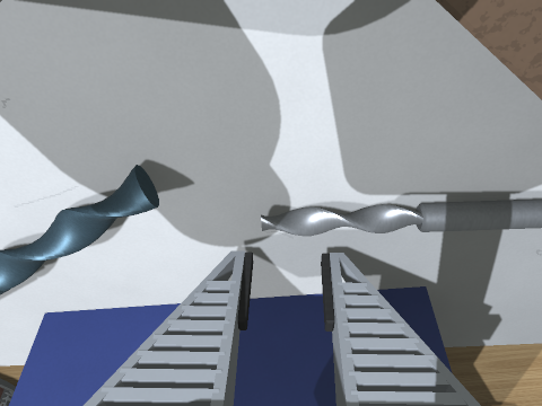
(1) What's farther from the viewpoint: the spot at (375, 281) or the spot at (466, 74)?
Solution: spot at (375, 281)
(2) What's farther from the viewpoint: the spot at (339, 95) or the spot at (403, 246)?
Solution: spot at (403, 246)
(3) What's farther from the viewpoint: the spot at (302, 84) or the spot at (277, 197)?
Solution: spot at (277, 197)
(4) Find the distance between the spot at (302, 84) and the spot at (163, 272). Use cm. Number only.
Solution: 8.0
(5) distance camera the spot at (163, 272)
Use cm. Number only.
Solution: 14.4
